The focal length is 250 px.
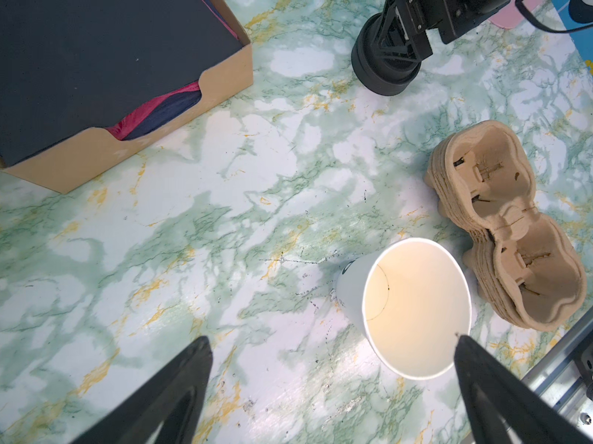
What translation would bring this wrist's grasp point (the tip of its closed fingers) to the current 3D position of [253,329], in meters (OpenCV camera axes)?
(-0.053, 0.052, 0.160)

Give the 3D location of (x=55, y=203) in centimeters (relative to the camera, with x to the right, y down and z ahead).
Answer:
(-20.9, -1.6, 24.9)

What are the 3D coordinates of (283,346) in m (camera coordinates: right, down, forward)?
(-0.010, 0.116, 0.259)

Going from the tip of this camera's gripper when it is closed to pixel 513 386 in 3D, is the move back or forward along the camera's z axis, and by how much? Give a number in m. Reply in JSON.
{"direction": "back", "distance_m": 0.032}

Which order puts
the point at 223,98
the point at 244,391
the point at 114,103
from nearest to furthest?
the point at 114,103 → the point at 244,391 → the point at 223,98

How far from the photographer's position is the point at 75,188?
0.828ft

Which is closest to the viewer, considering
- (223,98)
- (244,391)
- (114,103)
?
(114,103)

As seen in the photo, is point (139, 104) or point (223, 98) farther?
point (223, 98)

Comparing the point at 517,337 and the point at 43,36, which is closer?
the point at 43,36

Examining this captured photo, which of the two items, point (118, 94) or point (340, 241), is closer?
point (118, 94)

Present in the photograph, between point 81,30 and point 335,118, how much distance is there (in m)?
0.242

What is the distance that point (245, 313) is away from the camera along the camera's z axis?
258mm

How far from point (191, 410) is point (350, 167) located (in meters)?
0.259

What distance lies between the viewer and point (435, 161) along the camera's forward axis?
0.254 m

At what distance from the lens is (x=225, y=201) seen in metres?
0.270

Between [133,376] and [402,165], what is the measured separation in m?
0.343

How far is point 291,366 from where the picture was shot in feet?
0.844

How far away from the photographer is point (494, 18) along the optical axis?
0.370 m

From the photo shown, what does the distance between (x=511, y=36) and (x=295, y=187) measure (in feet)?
1.565

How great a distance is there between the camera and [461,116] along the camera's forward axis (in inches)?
13.16

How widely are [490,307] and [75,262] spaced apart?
44.9 centimetres

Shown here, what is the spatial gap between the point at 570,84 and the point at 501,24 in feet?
0.579

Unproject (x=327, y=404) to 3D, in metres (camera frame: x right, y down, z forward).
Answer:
(0.033, 0.171, 0.257)

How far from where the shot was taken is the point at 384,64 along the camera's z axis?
0.934ft

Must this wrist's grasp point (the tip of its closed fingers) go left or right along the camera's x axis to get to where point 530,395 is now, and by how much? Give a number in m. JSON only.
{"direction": "right", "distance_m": 0.050}

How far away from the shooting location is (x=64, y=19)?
22.3 centimetres

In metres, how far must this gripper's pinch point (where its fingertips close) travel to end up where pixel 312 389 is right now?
0.195
